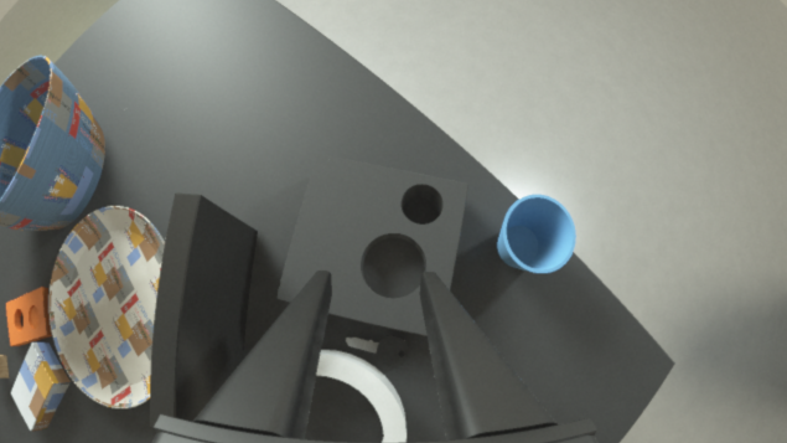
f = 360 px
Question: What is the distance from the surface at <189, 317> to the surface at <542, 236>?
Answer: 219 mm

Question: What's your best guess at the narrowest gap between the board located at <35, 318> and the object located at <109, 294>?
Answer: 22 mm

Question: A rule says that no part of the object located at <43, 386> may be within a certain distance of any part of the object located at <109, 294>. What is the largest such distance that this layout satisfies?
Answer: 21 mm

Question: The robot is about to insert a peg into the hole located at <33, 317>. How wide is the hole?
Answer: 23 mm

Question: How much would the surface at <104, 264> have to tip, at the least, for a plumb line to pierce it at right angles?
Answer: 0°

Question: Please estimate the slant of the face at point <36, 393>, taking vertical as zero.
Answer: 90°

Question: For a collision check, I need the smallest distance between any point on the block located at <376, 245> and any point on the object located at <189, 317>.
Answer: 30 mm

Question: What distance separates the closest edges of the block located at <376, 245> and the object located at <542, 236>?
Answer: 24 mm

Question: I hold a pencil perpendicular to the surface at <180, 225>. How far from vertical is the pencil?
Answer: 0°

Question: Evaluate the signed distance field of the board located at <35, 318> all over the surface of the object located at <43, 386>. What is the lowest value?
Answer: 6 mm

